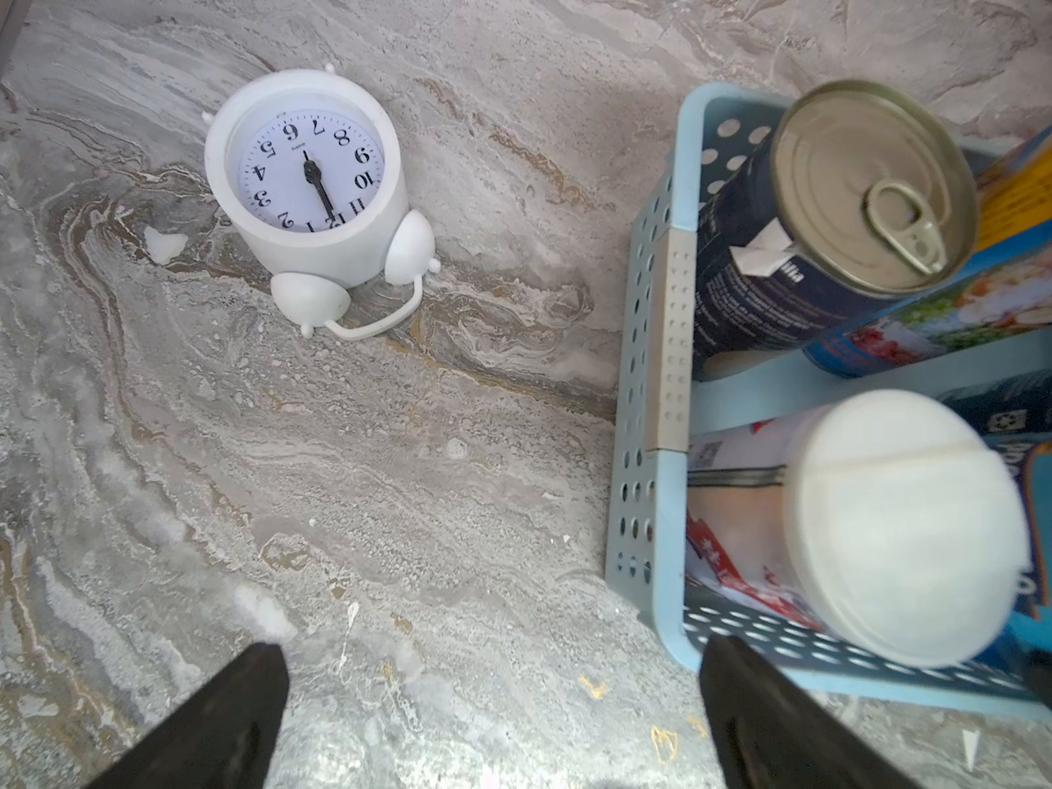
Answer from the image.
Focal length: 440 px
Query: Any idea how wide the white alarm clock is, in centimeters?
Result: About 7.7 cm across.
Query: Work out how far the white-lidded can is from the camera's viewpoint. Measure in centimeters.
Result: Roughly 11.1 cm.
